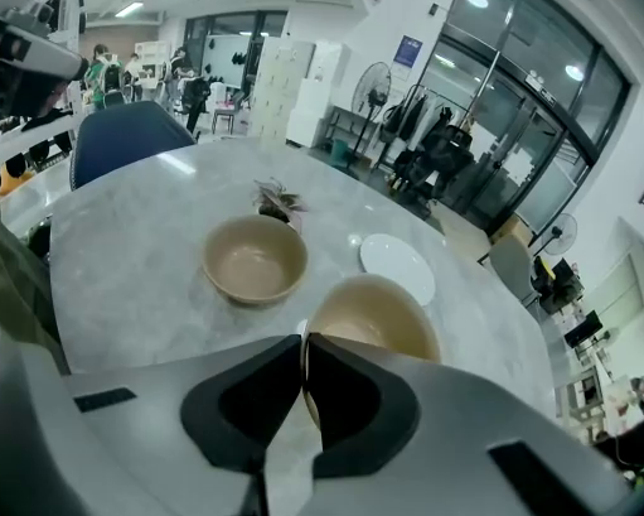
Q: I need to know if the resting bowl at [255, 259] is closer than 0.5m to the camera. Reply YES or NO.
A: YES.
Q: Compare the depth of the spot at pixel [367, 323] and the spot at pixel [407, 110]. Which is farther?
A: Comparing how far the spot at pixel [367, 323] and the spot at pixel [407, 110] are from the camera, the farther is the spot at pixel [407, 110].
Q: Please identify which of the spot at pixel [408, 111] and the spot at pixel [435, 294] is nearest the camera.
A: Of the spot at pixel [408, 111] and the spot at pixel [435, 294], the camera is closer to the spot at pixel [435, 294].
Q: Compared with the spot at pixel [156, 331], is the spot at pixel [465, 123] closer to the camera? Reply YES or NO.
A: NO.
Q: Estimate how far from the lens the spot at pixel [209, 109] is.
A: The range from the camera to the spot at pixel [209, 109] is 2.67m.
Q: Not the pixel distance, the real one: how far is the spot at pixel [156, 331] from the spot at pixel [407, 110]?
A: The distance from the spot at pixel [156, 331] to the spot at pixel [407, 110] is 3.48m.
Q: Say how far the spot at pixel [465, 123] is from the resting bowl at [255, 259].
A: The spot at pixel [465, 123] and the resting bowl at [255, 259] sit about 3.51m from each other.
